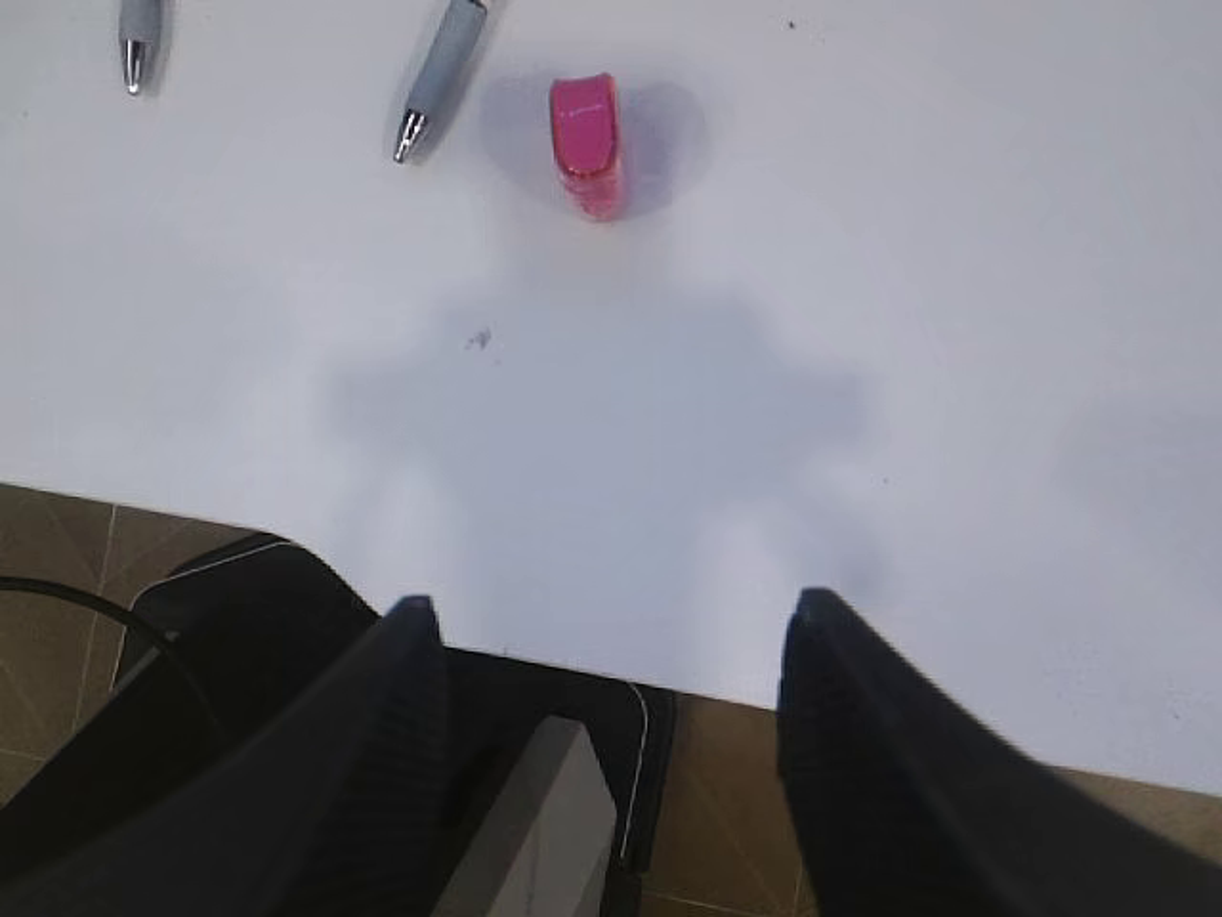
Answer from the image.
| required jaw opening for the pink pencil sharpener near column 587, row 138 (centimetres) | 1.9 |
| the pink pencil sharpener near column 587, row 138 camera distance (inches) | 10.3 |
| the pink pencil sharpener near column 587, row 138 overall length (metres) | 0.041 |
